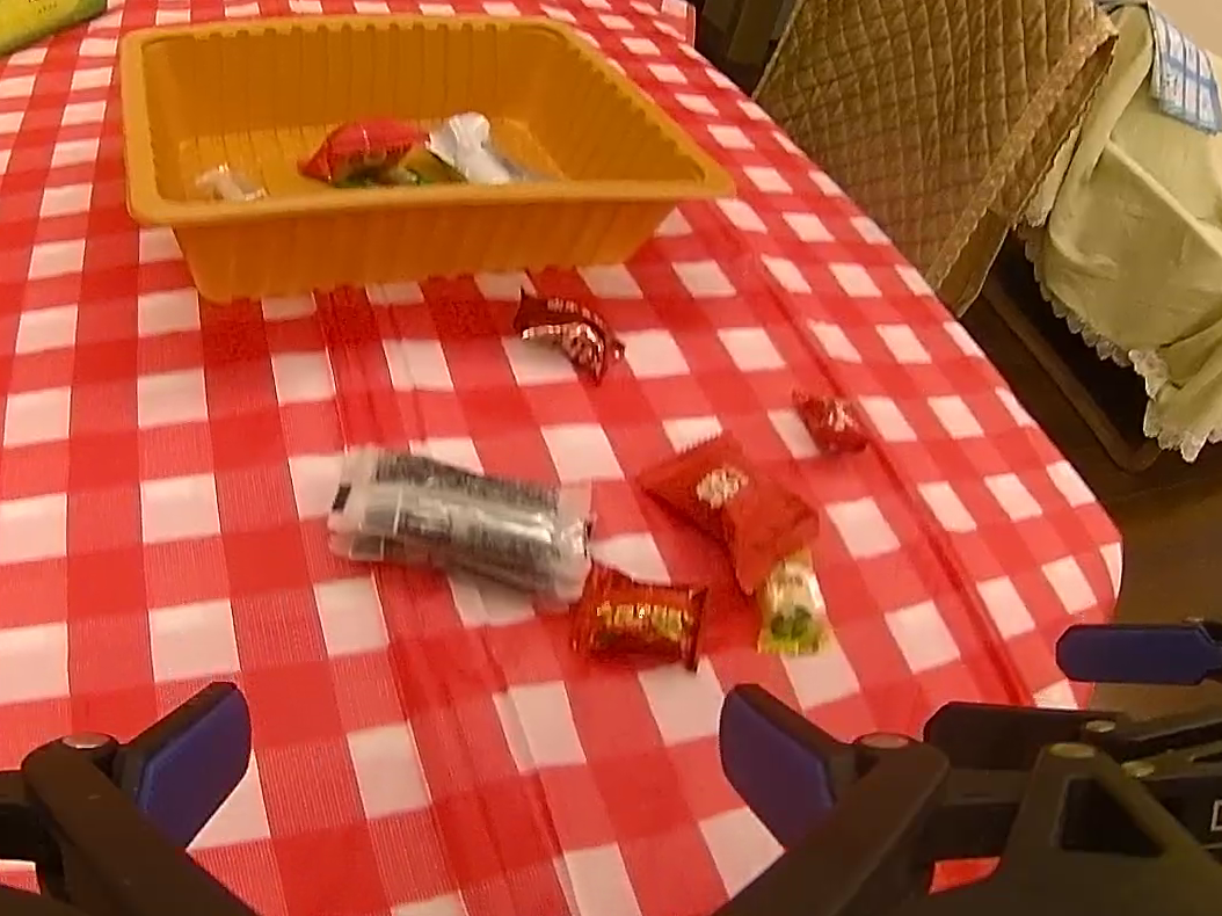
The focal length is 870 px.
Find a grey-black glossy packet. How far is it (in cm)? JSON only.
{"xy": [456, 526], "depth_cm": 28.4}
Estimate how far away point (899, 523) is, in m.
0.349
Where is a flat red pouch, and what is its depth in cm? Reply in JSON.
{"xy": [730, 504], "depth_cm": 30.8}
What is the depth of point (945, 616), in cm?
32.1
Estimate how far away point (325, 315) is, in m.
0.371
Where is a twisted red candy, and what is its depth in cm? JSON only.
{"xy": [568, 329], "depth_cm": 37.4}
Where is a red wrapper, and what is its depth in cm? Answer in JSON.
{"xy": [362, 150], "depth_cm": 40.4}
